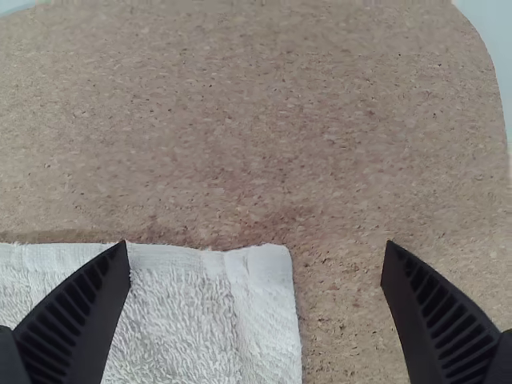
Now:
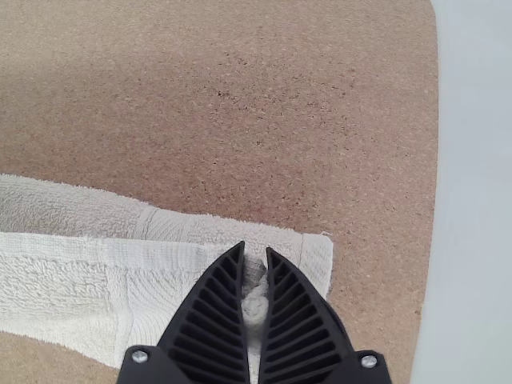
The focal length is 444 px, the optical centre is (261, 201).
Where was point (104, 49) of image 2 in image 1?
out of view
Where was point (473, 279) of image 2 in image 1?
out of view
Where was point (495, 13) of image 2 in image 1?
out of view
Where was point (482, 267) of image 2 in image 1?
out of view
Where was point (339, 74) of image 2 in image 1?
[328, 285]
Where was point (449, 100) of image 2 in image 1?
out of view
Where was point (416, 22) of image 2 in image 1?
[460, 92]
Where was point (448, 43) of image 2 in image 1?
out of view
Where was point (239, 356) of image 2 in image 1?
on the gripper
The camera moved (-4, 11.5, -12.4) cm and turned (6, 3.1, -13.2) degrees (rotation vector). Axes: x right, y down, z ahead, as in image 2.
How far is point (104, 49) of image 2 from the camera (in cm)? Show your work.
Same point in image 1: out of view, so can't triangulate
Depth ≈ 24.3 cm
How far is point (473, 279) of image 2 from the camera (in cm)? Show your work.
Same point in image 1: out of view, so can't triangulate
Depth ≈ 23.2 cm
